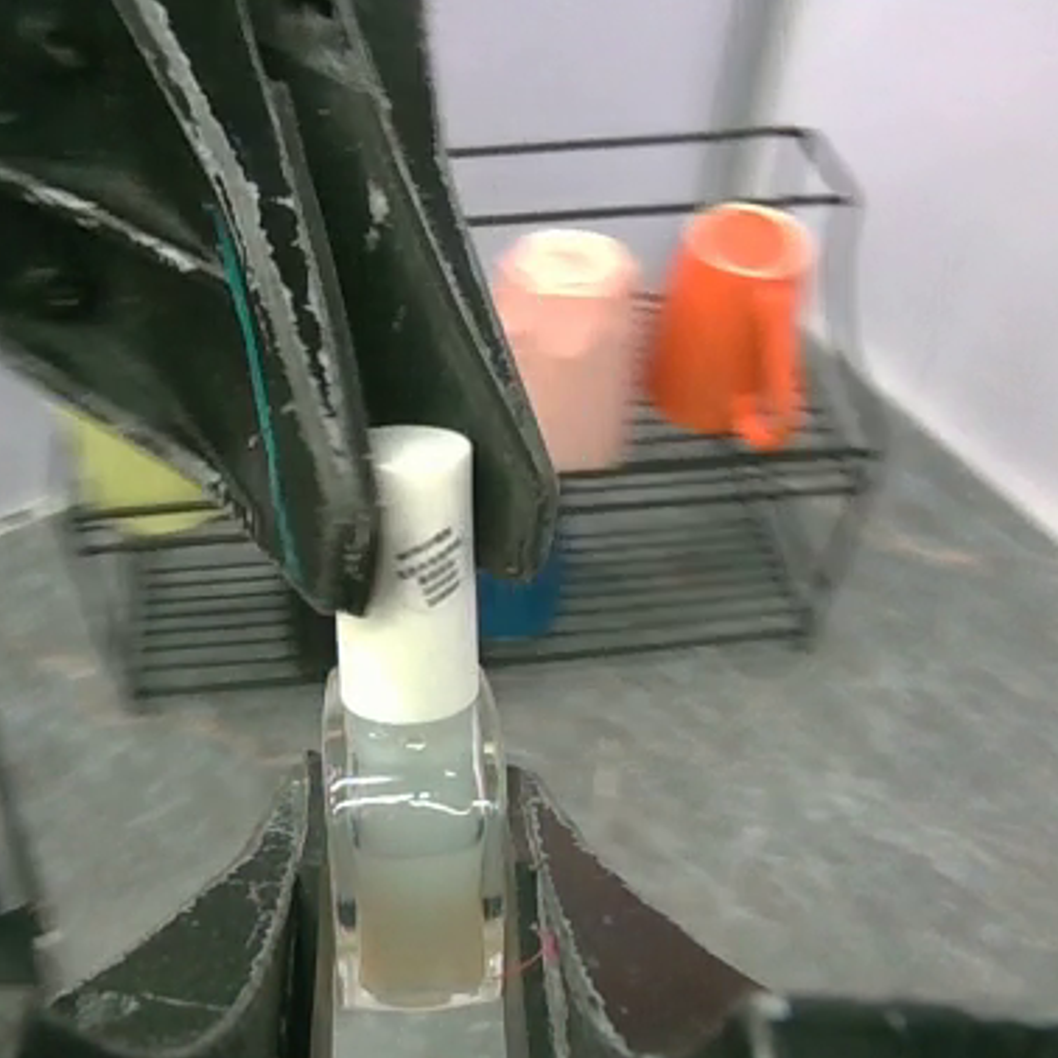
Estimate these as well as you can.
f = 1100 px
Which of the two, the bottle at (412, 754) or the orange mug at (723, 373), is physically smaller?
1. the bottle
2. the orange mug
1.

To get to the white cap at (407, 656) in this view, which way must the pale pink cup slide, left or right?
1. right
2. left
2.

relative to the bottle, is the pale pink cup down or up in the photo
1. up
2. down
1.

Which way must the orange mug move to reach the white cap at (407, 656), left or right?
1. right
2. left
2.

